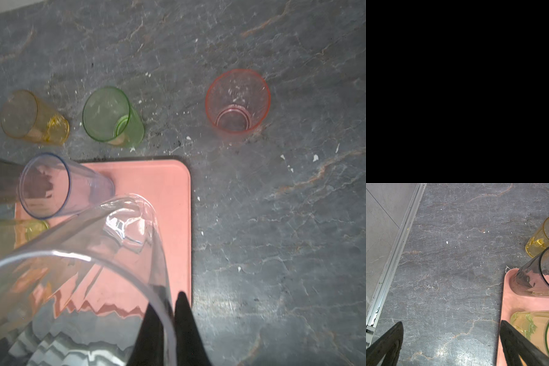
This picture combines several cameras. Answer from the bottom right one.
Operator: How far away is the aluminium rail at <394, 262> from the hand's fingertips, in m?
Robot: Approx. 0.353 m.
